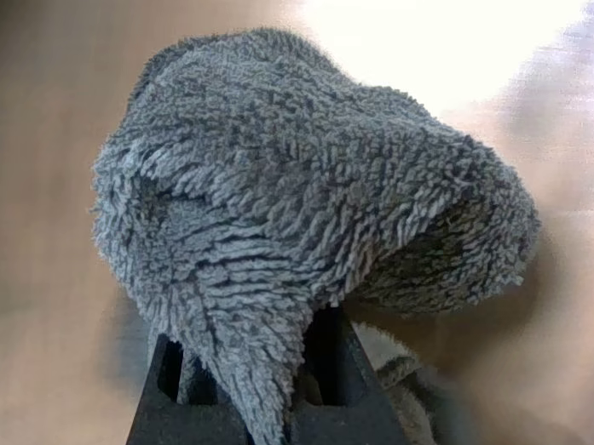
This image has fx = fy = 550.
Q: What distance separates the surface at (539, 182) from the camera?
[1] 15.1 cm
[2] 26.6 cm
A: 1
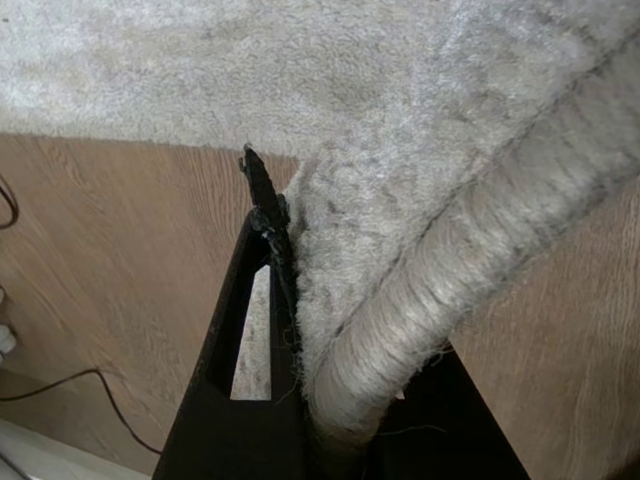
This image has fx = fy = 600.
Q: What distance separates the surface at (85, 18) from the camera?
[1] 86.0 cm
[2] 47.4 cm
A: 2
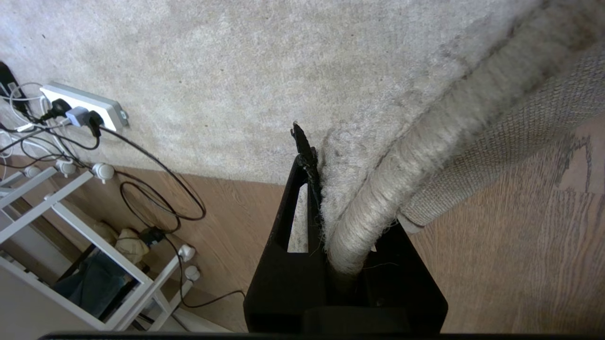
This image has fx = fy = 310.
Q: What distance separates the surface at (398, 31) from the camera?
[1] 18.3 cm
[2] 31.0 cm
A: 2
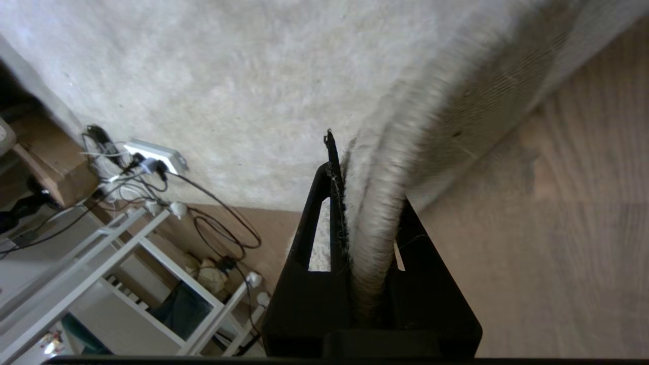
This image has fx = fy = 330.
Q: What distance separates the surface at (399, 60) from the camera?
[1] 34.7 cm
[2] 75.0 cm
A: 1
